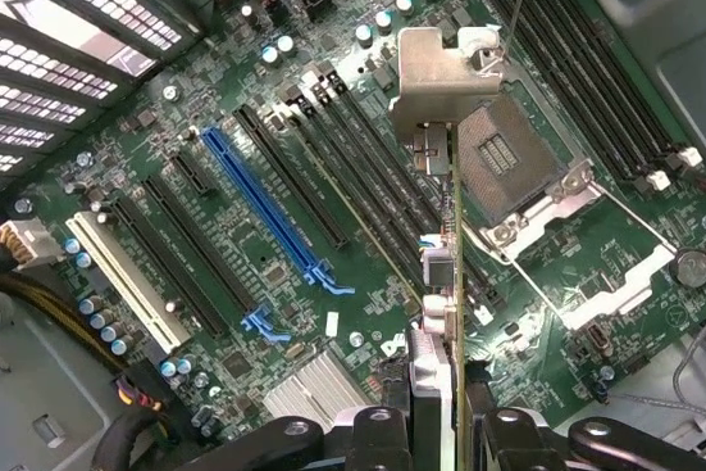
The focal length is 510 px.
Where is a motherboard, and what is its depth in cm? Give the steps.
Pixel: (245, 218)
Endpoints: (160, 369), (626, 50)
Apparent size = √((626 − 160)² + (369 − 50)²) = 565 px
Actual size ≈ 30.4 cm
Depth = focal length × actual size ÷ apparent size = 510 × 30.4 ÷ 565 = 27.4 cm
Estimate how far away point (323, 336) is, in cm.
27.6
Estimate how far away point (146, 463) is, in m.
0.229
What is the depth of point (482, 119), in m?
0.268
